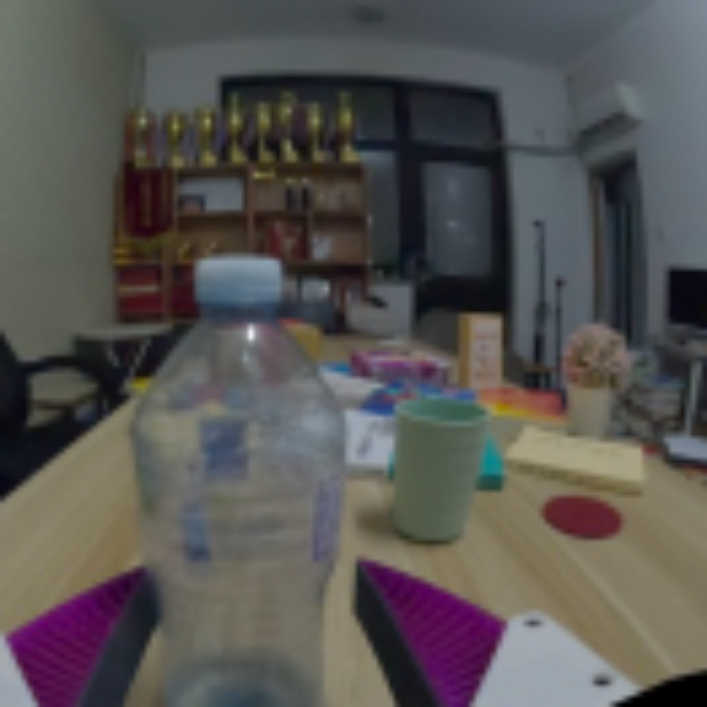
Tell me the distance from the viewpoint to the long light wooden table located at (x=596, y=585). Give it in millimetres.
Its depth is about 296 millimetres.
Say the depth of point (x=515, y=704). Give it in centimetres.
6.6 centimetres from the camera.
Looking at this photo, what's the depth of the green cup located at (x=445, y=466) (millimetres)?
Close to 358 millimetres.
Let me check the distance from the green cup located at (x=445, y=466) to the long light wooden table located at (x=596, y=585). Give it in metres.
approx 0.163 metres
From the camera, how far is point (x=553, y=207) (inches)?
The depth is 145.9 inches.
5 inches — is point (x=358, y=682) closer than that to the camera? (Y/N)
N
